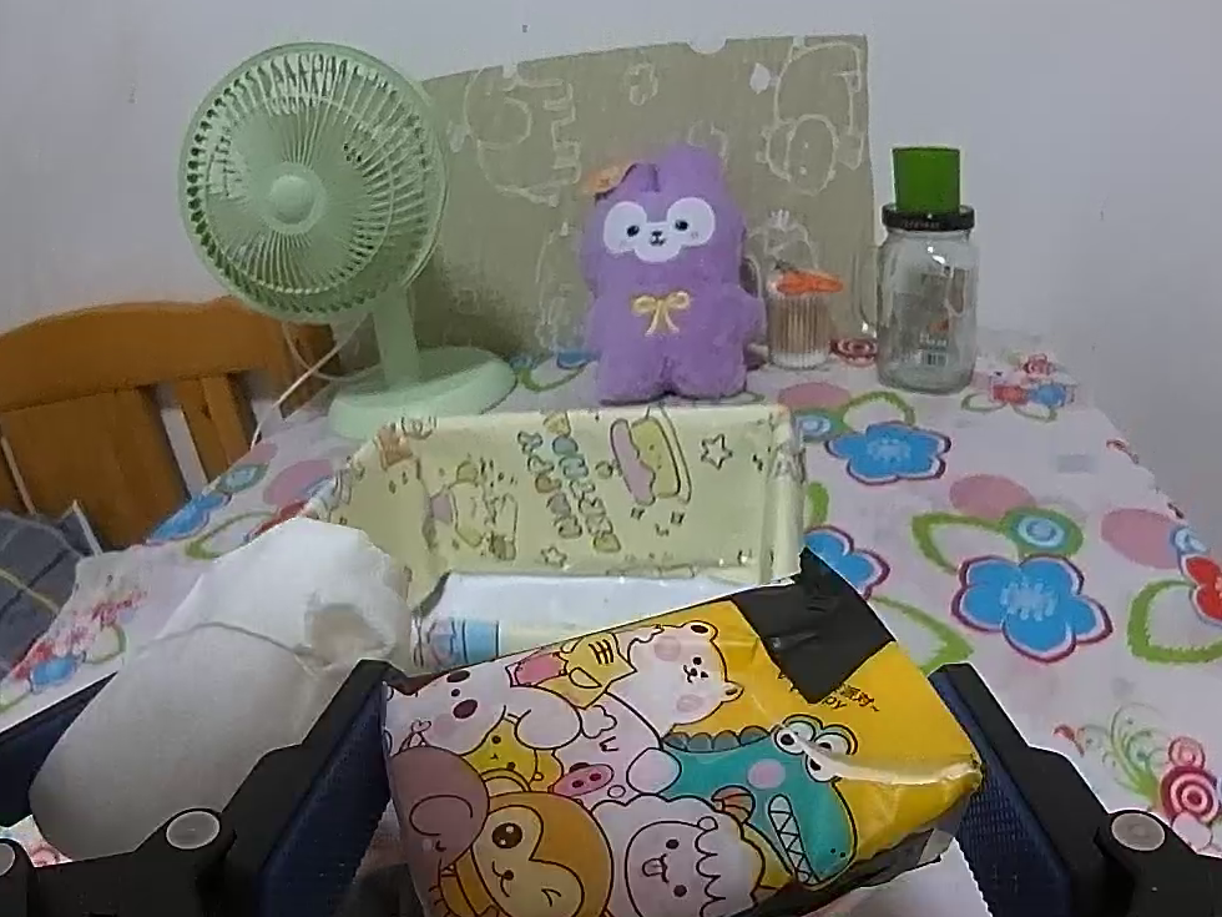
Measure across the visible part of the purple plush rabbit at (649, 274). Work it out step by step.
Actual size ≈ 12.3 cm
Edge pixels: (586, 280), (738, 268)
Size in the image = √((738 - 586)² + (280 - 268)²) = 152 px
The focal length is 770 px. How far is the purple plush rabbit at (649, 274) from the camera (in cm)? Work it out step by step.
Distance from the camera = focal length · actual size / size in the image = 770 · 12.3 / 152 = 62.3 cm
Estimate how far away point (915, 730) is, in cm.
9.2
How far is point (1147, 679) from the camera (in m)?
0.282
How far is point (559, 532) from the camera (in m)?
0.368
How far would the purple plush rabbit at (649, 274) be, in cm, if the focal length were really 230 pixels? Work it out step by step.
Distance from the camera = focal length · actual size / size in the image = 230 · 12.3 / 152 = 18.6 cm
